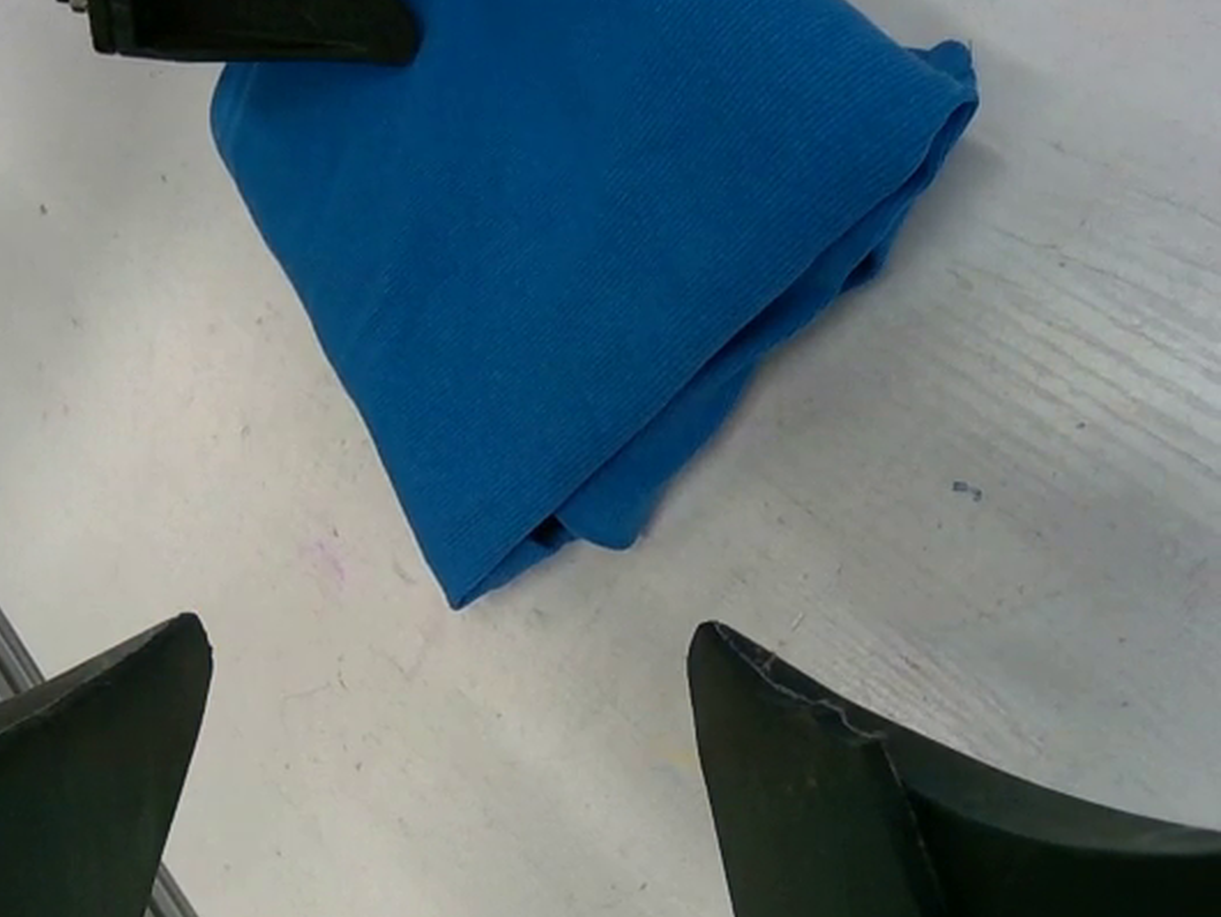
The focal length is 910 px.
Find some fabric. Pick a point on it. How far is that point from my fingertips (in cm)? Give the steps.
Where the fingertips would meet: pixel (446, 641), depth ≈ 14.9 cm
Fabric: pixel (547, 233), depth ≈ 24.5 cm
Ahead = object depth - fingertip depth = 24.5 - 14.9 = 9.6 cm
Right of the fingertips ≈ 2.3 cm
Down from the fingertips ≈ -10.0 cm
Distance = √(ahead² + right² + down²) = √(9.6² + 2.3² + (-10.0)²) = 14.1 cm
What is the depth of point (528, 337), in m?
0.252
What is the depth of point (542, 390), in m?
0.252
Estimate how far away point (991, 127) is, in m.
0.210
